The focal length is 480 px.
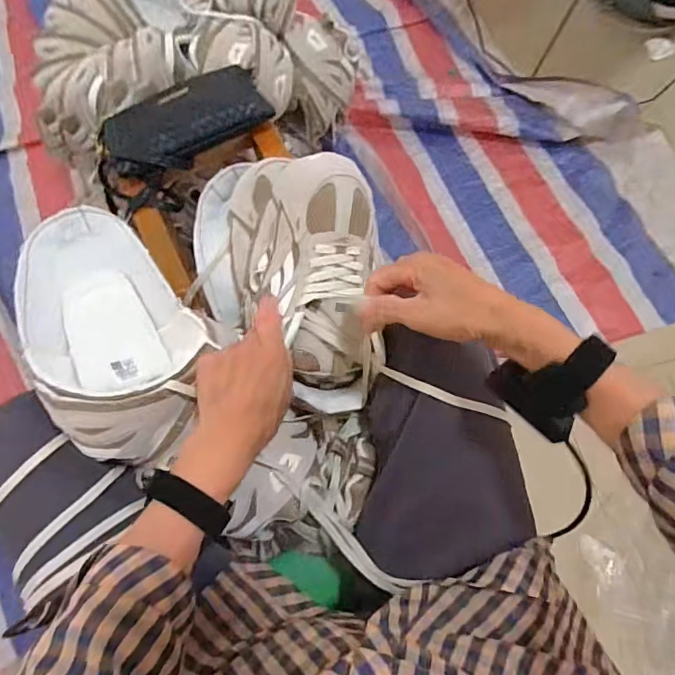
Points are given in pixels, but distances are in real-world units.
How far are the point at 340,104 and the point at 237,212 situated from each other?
0.407 m

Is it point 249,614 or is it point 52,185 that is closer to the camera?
point 249,614

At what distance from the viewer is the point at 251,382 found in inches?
15.14

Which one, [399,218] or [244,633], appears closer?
[244,633]

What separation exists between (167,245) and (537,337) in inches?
17.99

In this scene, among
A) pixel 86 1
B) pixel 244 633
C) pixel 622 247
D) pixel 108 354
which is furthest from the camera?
pixel 622 247

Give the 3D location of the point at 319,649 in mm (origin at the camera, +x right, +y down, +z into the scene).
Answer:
(-13, 226, 341)

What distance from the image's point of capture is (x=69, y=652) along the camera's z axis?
0.269m

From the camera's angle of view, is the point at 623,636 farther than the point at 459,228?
No

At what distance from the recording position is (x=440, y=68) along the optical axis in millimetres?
1082

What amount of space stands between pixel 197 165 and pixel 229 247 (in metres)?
0.175

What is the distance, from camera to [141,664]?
28.1cm

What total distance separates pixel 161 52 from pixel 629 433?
0.750m

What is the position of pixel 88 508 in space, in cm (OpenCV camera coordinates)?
(-21.0, 14.5, 40.7)

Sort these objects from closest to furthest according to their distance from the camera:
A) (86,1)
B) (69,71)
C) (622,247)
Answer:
(69,71)
(86,1)
(622,247)

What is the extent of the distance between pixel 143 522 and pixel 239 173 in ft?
1.253

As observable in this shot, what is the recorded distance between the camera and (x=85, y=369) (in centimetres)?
46.0

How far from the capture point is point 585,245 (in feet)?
2.987

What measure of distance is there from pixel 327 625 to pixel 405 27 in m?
1.231

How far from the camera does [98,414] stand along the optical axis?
39.6 cm

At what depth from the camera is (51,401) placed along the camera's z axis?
0.395 m

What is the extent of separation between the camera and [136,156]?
0.610 metres

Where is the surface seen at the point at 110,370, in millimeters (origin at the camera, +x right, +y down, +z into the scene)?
(-222, 33, 475)
